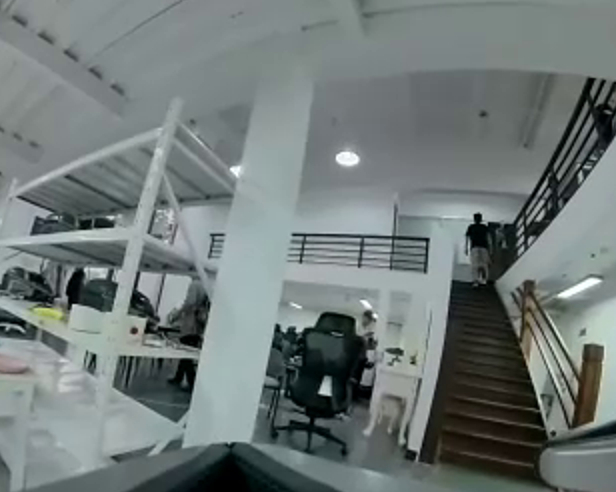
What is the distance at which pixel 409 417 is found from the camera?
286.1 centimetres

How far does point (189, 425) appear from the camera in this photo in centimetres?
106.0

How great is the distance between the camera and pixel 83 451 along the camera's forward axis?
27.97 inches

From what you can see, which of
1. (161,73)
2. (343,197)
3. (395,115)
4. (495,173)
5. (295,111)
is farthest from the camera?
(343,197)

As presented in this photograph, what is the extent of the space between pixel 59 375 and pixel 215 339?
47.46 inches

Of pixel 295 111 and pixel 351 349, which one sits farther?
pixel 351 349

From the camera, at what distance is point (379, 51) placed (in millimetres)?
1501

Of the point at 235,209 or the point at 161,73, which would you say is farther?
the point at 161,73

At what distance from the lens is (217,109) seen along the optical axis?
1.984 meters

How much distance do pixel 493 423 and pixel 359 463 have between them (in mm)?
1615

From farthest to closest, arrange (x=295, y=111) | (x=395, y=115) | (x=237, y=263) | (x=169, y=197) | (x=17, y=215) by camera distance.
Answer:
1. (x=395, y=115)
2. (x=17, y=215)
3. (x=295, y=111)
4. (x=237, y=263)
5. (x=169, y=197)

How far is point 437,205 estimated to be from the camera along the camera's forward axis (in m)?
7.035

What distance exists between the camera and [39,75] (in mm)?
1783

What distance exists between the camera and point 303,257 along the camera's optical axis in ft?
24.240

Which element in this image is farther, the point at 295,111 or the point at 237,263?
the point at 295,111

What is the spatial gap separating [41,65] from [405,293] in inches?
264.58

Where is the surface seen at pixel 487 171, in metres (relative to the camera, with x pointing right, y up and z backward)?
(3.660, 1.575, -6.106)

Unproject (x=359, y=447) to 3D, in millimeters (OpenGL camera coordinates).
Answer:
(557, -1801, -2451)

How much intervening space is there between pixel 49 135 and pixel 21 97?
2.236ft

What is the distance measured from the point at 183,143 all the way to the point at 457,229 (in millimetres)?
6781

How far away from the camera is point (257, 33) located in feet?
5.613

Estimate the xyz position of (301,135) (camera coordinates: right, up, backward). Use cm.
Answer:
(-2.3, 59.5, -163.1)

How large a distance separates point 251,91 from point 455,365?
268.7cm
